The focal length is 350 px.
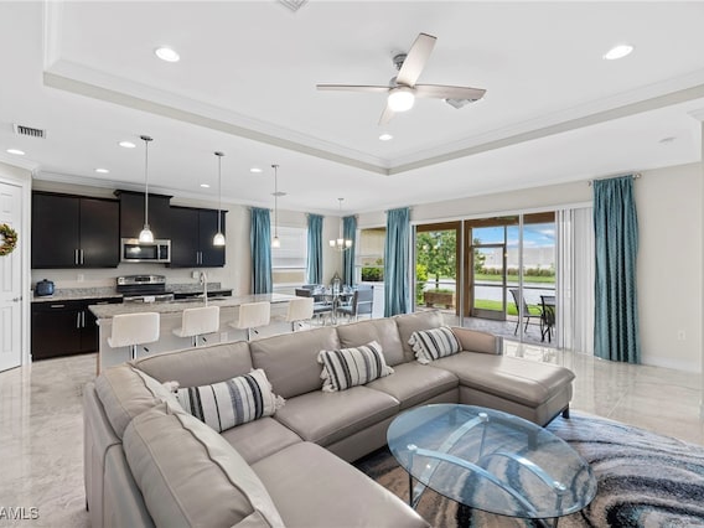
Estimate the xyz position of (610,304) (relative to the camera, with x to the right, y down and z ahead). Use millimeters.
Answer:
(3617, 564, 5001)

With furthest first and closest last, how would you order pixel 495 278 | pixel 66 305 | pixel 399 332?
pixel 495 278 > pixel 66 305 > pixel 399 332

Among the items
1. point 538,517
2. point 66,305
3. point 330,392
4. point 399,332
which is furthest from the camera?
point 66,305

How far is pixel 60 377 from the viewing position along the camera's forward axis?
13.8 ft

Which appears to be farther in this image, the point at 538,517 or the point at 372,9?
the point at 372,9

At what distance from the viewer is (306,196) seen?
709cm

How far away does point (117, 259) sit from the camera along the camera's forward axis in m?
5.68

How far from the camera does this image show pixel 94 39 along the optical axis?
2335mm

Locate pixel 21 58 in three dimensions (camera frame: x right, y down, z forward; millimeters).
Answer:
(-2105, -1306, 2244)

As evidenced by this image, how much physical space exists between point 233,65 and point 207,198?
15.8 feet

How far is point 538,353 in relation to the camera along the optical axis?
17.4 feet

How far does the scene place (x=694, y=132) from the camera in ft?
11.5

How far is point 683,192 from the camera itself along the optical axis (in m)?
4.54

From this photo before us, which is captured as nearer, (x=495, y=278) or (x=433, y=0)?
(x=433, y=0)

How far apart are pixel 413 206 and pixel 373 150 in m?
3.37

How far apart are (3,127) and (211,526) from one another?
14.5 ft

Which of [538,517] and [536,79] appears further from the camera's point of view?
[536,79]

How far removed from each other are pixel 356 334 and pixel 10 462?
2.60 meters

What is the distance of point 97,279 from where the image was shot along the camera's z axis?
5788mm

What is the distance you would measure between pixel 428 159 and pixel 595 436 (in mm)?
3441

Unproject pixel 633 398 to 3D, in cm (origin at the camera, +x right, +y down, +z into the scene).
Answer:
(286, 136, 362)

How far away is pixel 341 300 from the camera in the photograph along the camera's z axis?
7877 millimetres

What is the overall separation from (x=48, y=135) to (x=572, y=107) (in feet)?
17.0
